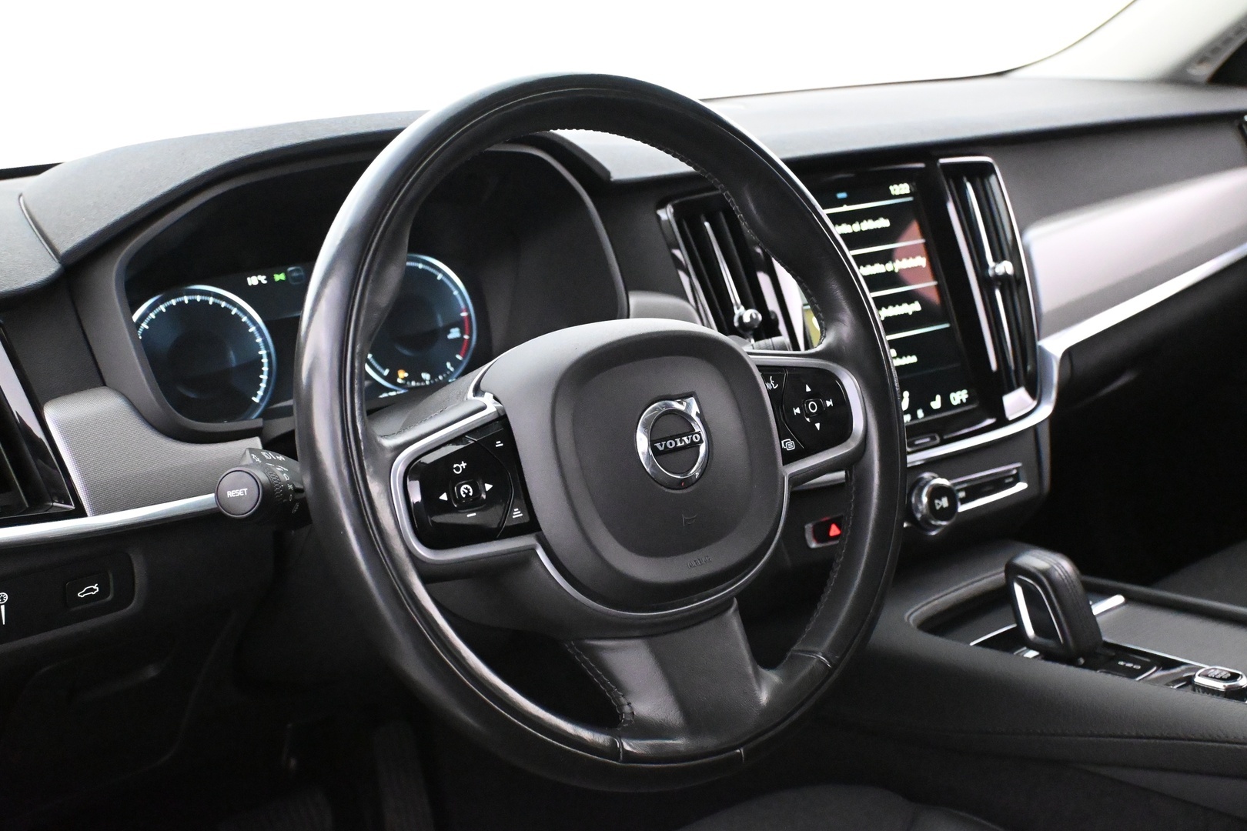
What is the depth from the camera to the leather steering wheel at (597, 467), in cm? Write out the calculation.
Edge pixels: (597, 76), (597, 786)
Actual size parallel to the image plane ≈ 37.4 cm
Apparent size = 786 − 76 = 710 px
Focal length ≈ 1420 px
Distance from the camera = focal length × actual size / apparent size = 1420 × 37.4 / 710 = 74.8 cm
